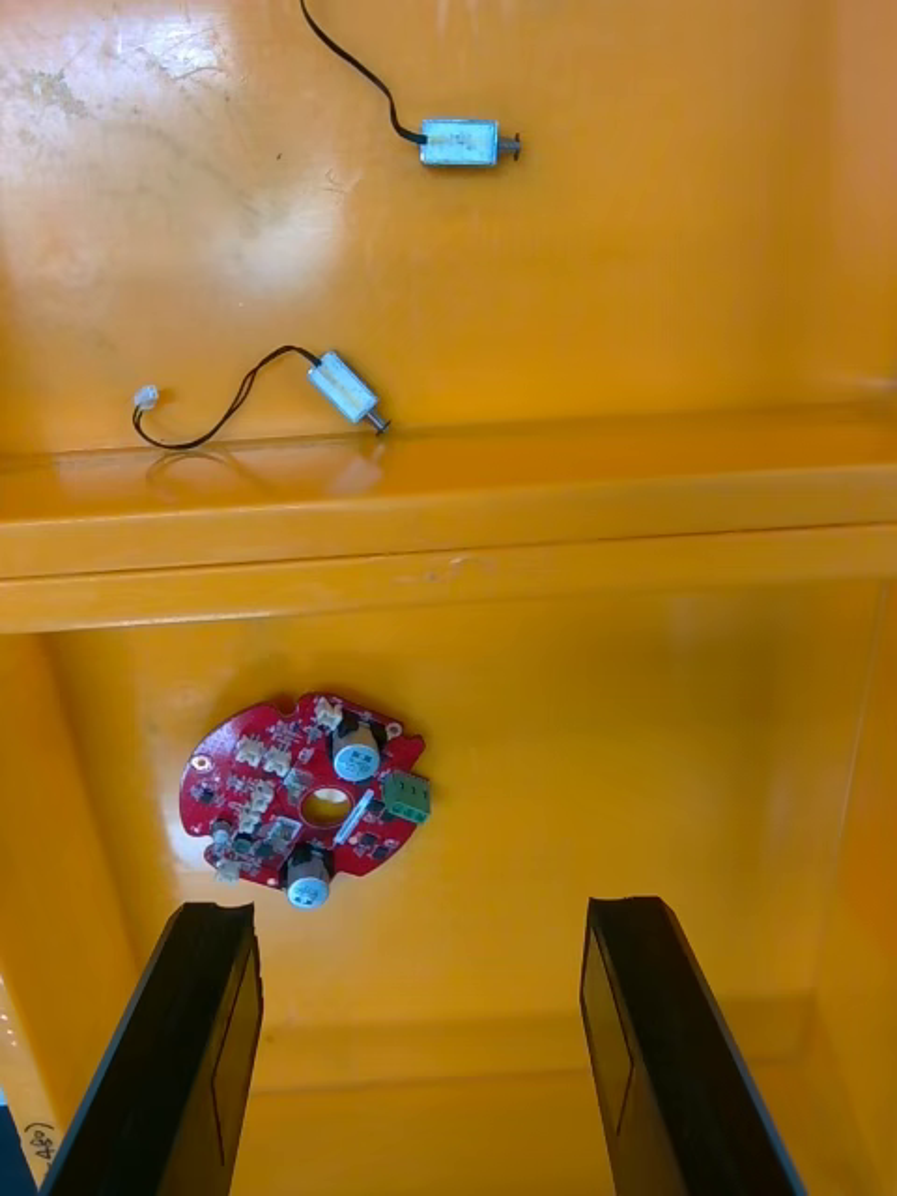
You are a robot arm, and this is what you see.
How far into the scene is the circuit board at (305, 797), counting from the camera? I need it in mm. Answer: About 271mm.
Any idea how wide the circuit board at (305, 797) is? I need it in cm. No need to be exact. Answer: About 10cm.
